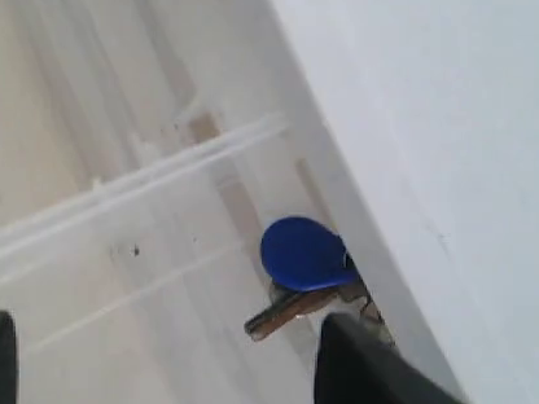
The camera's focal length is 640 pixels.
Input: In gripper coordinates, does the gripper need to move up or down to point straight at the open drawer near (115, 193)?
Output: Down.
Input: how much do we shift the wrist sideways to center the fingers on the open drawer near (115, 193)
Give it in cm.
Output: Left: 3.8 cm.
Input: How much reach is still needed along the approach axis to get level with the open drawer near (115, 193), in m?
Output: Roughly 0.285 m.
